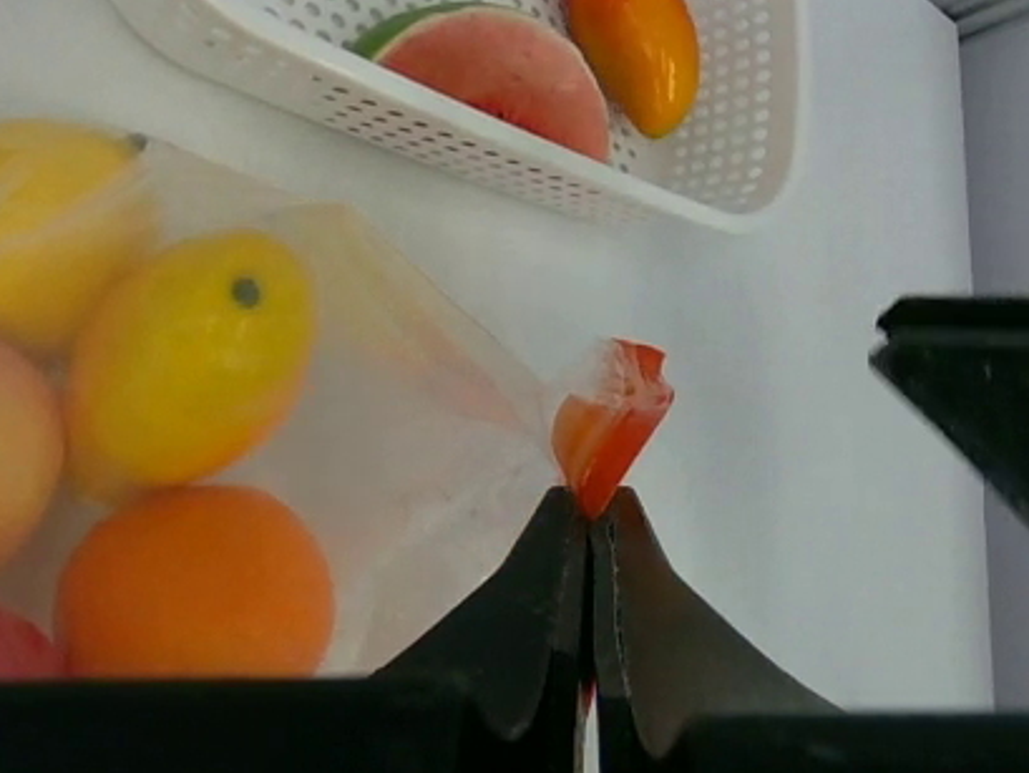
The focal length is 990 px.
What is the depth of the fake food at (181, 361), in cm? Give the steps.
Actual size: about 7.0 cm
Opposite edges: (66, 386), (312, 334)
Size in pixels = sqrt((312 - 66)^2 + (386 - 334)^2) = 251 px
Distance from the camera = focal length * actual size / size in pixels = 990 * 7.0 / 251 = 27.6 cm
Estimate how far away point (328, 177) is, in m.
0.408
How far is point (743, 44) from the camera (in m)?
0.534
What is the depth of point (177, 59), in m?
0.359
